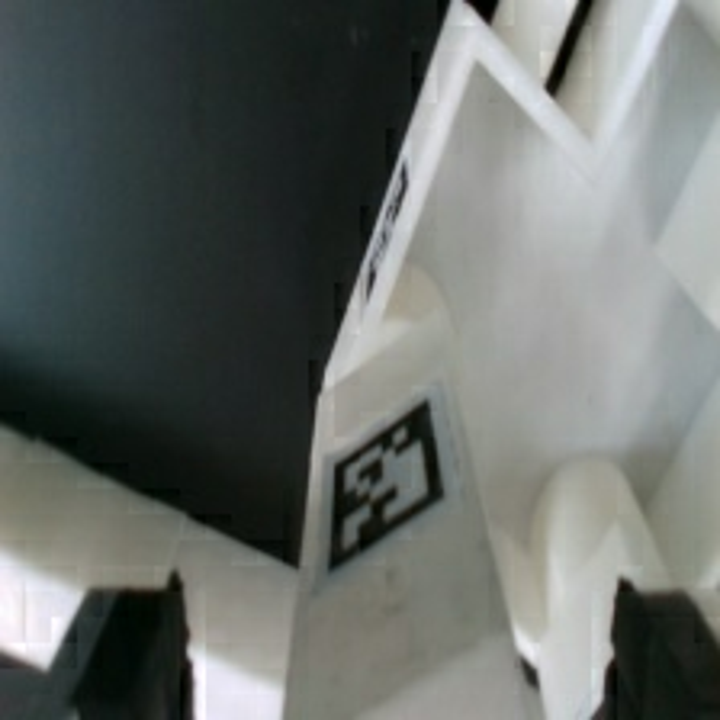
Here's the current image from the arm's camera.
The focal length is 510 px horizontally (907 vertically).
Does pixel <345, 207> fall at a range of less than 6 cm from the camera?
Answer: No.
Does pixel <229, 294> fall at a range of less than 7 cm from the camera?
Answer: No.
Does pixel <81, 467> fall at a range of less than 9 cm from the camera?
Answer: No.
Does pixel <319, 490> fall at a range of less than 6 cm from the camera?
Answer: No.
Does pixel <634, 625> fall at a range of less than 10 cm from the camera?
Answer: Yes.
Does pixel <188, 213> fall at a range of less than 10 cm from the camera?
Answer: No.
